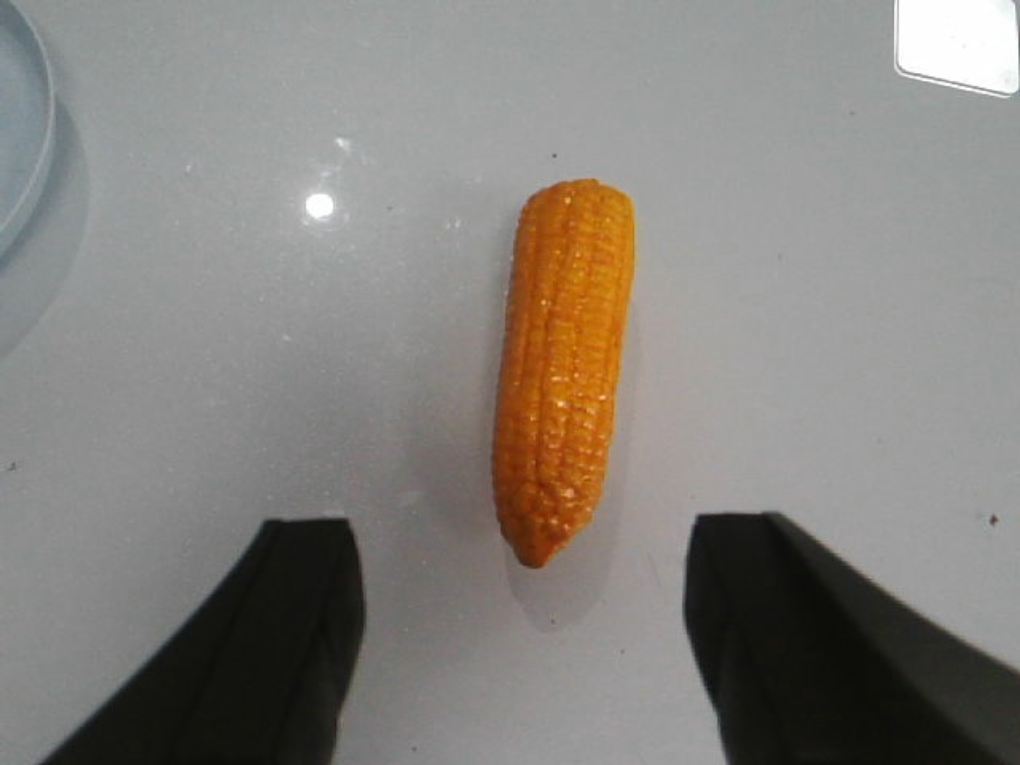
The corn near <571, 278> is fixed in place; which horizontal direction should the plate near <26, 83> be shifted to reach it?
right

Quick check: is the corn near <571, 278> less than 1 in wide?
no

Assuming the plate near <26, 83> stays put, should the corn near <571, 278> be carried down or up in the picture to reach it?
up

